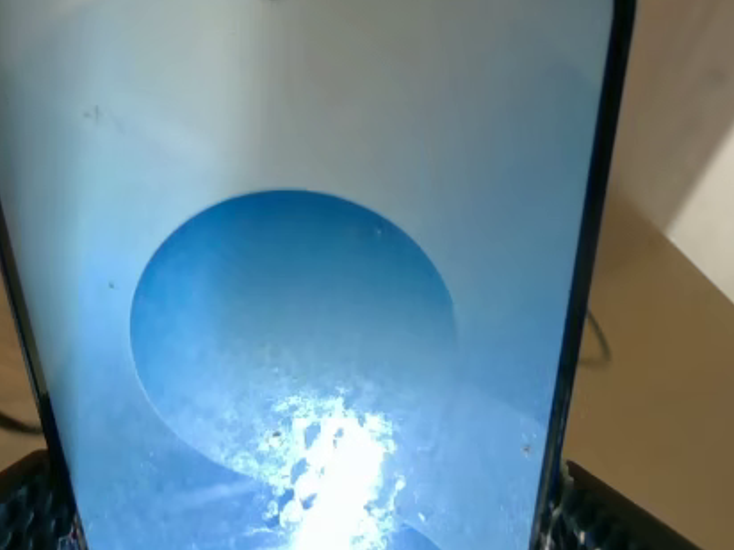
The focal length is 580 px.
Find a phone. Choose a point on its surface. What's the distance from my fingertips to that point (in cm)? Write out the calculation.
Where the fingertips would meet: pixel (305, 488), depth ≈ 9.5 cm
Phone: pixel (293, 141), depth ≈ 6.9 cm
Forward = object depth - fingertip depth = 6.9 - 9.5 = -2.6 cm
Right of the fingertips ≈ -0.1 cm
Down from the fingertips ≈ -5.1 cm
Distance = sqrt(forward^2 + right^2 + down^2) = sqrt((-2.6)^2 + (-0.1)^2 + (-5.1)^2) = 5.7 cm
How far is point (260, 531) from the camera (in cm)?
9.0
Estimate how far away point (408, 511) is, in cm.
8.8
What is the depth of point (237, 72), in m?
0.07
